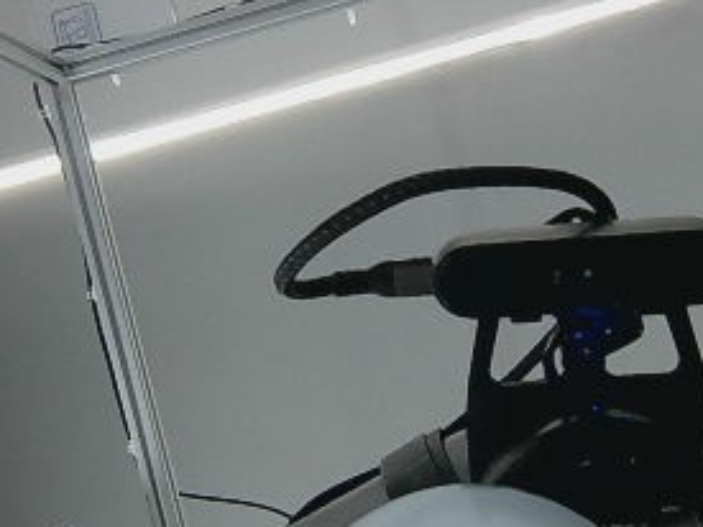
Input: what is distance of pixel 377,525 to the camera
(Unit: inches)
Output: 6.3 in.
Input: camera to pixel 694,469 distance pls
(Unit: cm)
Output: 30.9 cm.
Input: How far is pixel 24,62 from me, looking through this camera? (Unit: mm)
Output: 1377 mm.
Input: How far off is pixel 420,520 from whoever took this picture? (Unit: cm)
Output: 15.3 cm.
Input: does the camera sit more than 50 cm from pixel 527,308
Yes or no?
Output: No.
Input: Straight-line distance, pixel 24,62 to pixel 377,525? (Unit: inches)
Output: 51.2 in.
